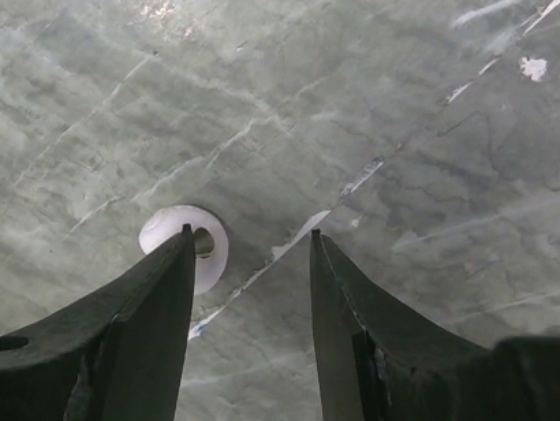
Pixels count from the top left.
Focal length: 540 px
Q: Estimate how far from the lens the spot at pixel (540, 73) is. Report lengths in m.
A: 0.13 m
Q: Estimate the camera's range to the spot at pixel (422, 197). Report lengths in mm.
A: 150 mm
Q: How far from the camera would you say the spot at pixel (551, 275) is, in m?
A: 0.15 m
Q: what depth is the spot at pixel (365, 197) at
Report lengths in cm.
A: 15 cm
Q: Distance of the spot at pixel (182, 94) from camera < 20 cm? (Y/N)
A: Y
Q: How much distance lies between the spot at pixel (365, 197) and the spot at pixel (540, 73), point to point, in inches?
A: 2 in
